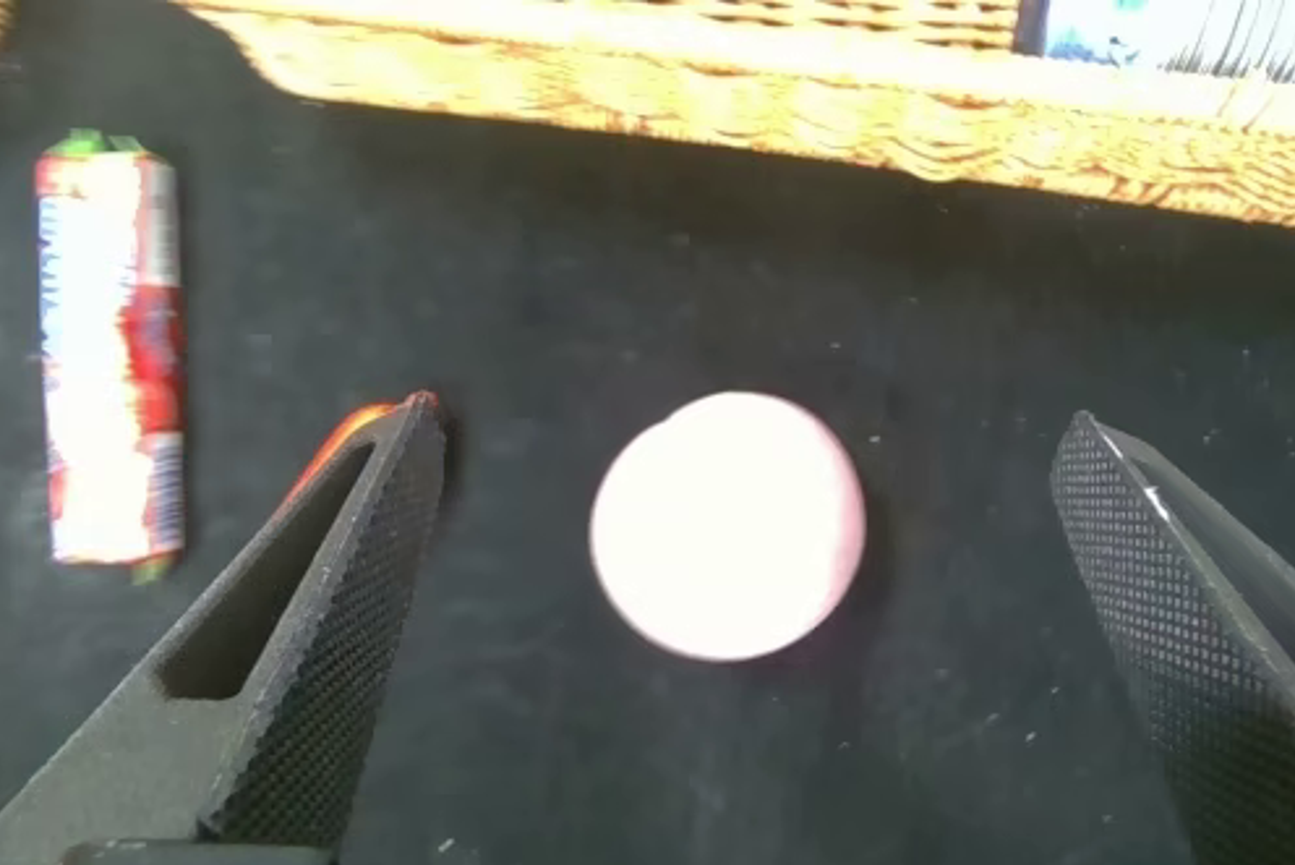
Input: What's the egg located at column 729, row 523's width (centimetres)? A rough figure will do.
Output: 7
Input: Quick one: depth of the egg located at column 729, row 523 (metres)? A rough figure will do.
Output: 0.21
